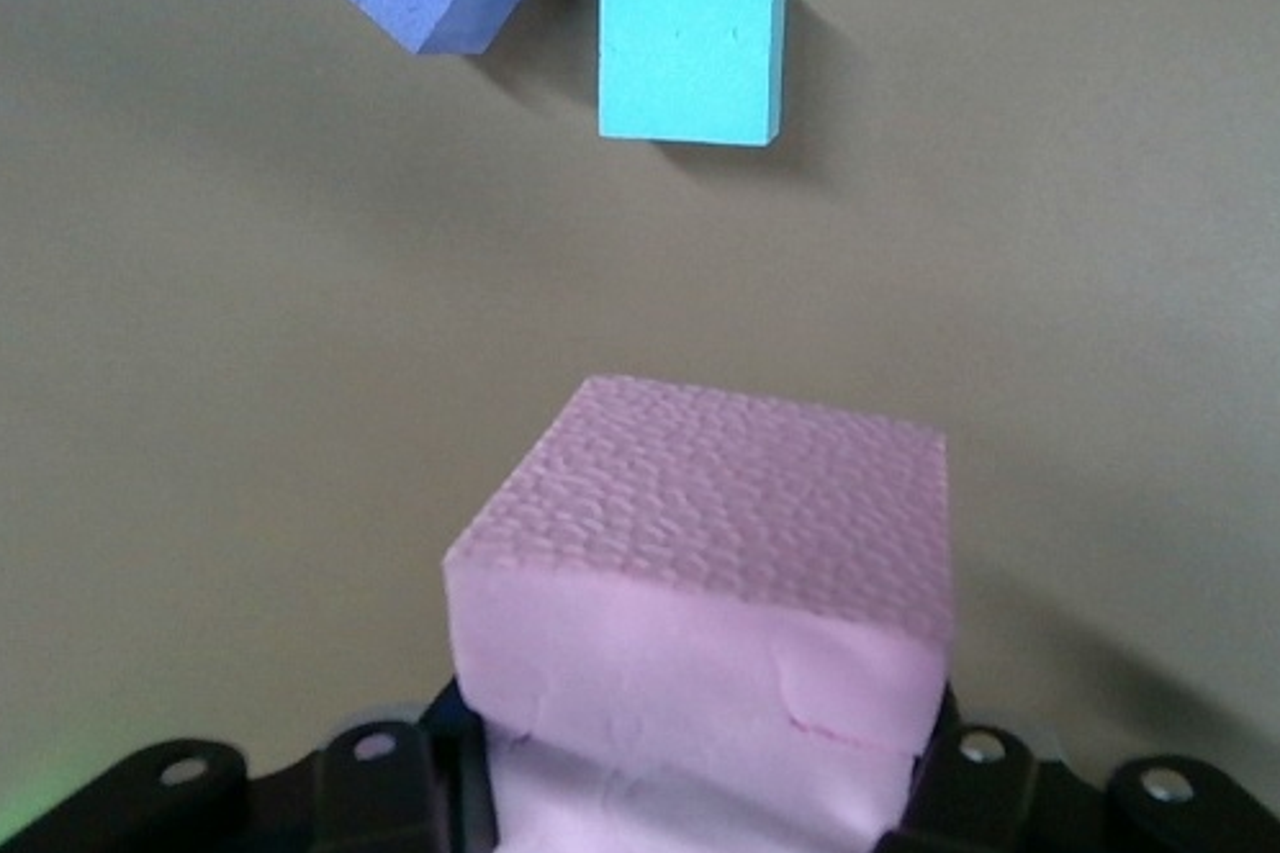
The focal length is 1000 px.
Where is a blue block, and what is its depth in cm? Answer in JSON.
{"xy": [692, 32], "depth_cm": 33.8}
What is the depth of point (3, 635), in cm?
48.8
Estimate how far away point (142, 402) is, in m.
0.452
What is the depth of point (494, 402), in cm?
44.0
